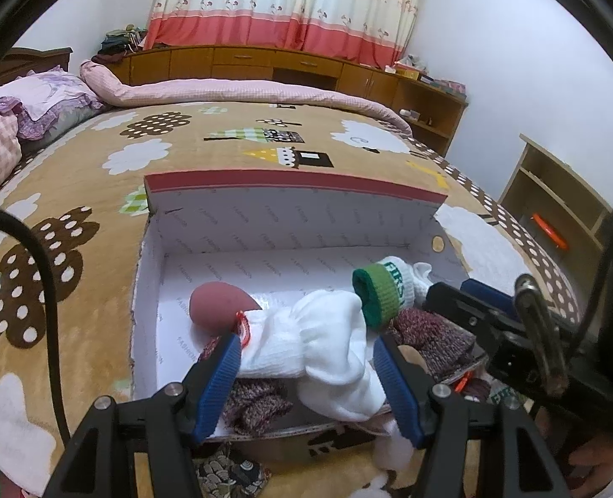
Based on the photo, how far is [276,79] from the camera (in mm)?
1945

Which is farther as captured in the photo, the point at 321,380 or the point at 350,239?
the point at 350,239

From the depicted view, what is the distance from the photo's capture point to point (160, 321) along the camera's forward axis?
0.18 meters

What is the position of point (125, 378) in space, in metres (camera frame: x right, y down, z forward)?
(-0.135, 0.092, 0.138)

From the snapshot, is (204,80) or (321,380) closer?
(321,380)

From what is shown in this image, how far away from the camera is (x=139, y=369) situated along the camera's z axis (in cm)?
11.8

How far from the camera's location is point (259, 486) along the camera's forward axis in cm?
10.3

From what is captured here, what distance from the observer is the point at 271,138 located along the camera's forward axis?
570mm

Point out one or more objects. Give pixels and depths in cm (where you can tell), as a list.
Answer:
- white sock [316, 345]: 11.7 cm
- bed [84, 185]
- box [295, 219]: 22.9 cm

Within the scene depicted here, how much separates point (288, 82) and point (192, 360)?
2416mm

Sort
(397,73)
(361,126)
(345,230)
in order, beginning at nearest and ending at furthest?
(345,230), (361,126), (397,73)

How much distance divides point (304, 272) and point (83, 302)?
0.720ft

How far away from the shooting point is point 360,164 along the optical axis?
0.53 m

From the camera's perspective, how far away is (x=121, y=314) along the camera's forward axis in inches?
6.80

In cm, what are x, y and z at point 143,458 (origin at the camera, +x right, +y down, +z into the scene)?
(-11.5, 14.2, 10.7)

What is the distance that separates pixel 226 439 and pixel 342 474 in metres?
0.10

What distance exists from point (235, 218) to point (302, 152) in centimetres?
37.1

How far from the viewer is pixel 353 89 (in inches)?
79.78
